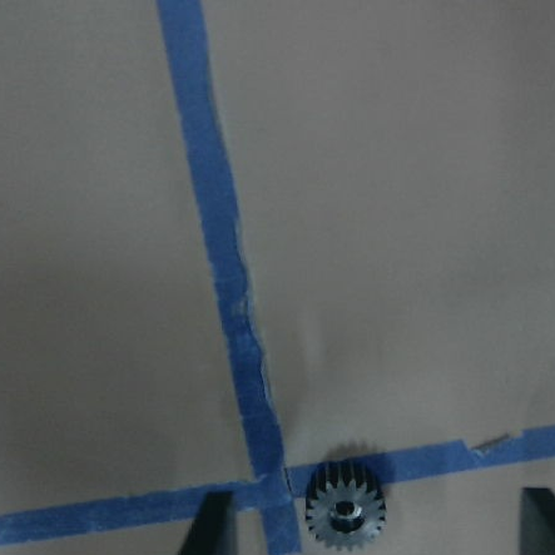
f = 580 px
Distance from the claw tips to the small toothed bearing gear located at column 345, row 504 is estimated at 0.9 centimeters.
